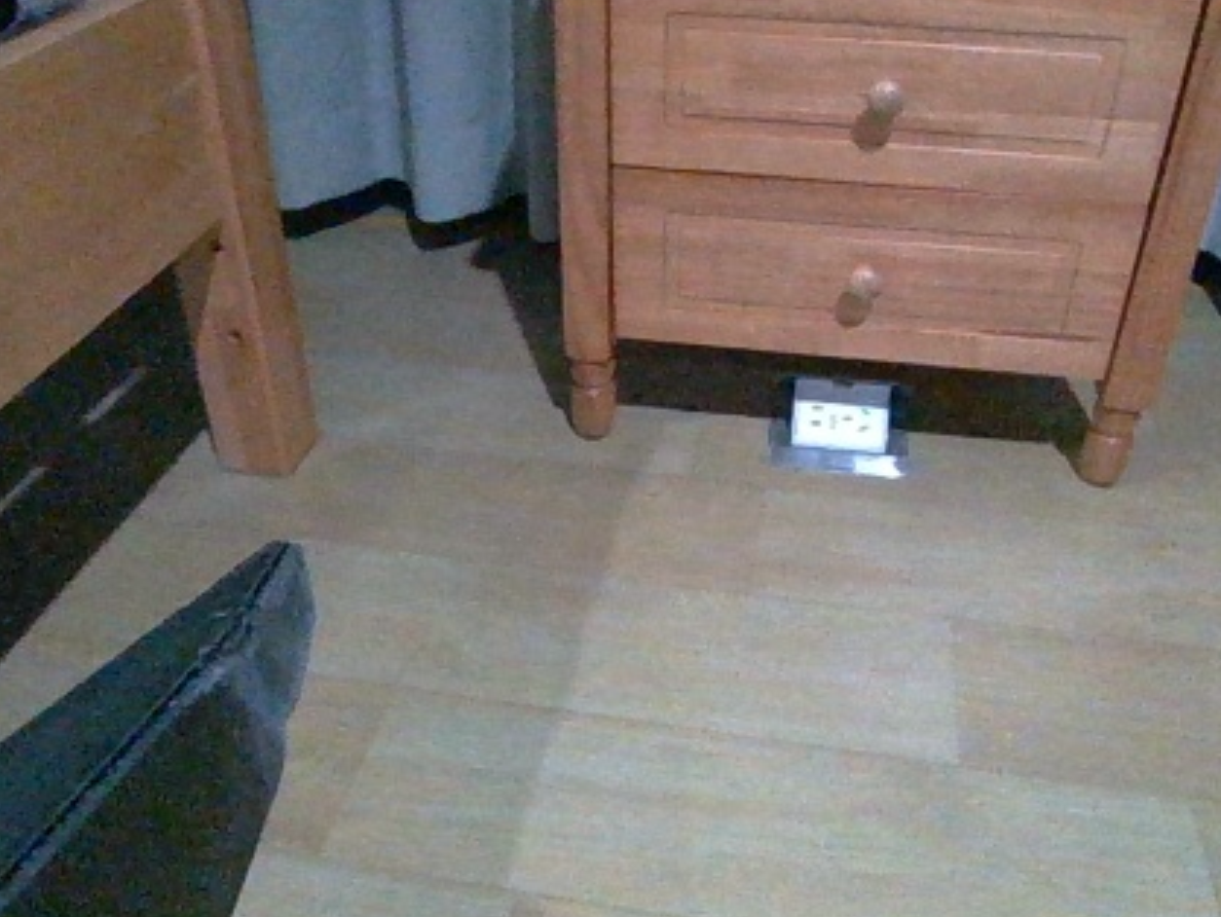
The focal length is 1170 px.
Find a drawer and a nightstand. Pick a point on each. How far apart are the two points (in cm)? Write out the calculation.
Drawer: pixel (772, 71), depth ~ 79.6 cm
Nightstand: pixel (904, 42), depth ~ 76.9 cm
Gap across the image ~ 8.5 cm
Depth gap = 79.6 - 76.9 = 2.7 cm
Total distance = sqrt(gap across the image**2 + depth gap**2) = sqrt(8.5**2 + 2.7**2) = 8.9 cm
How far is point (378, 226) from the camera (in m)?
1.337
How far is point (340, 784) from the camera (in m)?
0.692
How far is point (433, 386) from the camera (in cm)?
105.7
